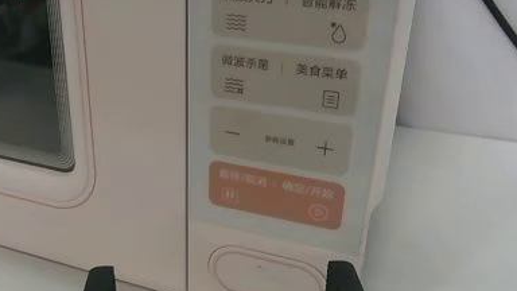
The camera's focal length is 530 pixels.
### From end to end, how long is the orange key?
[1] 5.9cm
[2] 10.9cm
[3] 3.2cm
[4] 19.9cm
1

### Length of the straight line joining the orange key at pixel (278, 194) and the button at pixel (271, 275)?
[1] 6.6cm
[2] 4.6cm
2

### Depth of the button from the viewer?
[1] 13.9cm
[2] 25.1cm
2

